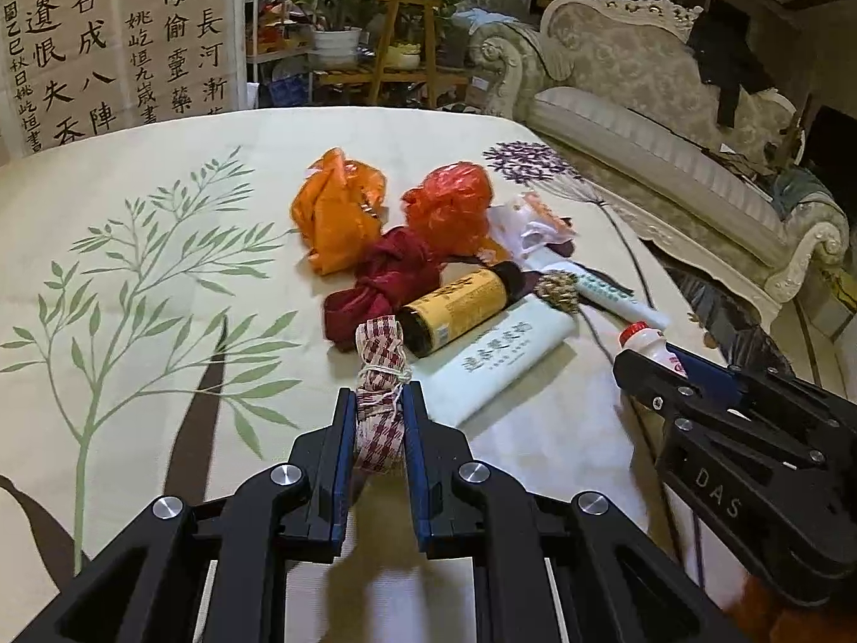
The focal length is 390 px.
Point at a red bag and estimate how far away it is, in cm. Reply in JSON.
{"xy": [447, 202], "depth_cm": 20.2}
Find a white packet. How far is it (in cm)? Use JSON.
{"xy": [500, 366], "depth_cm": 16.0}
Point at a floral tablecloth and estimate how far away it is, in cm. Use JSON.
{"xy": [57, 417], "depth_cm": 12.7}
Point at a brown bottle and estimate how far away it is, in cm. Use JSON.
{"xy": [456, 309], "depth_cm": 16.7}
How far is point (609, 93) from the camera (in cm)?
152.4
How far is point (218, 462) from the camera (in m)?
0.130
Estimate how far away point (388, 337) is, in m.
0.130
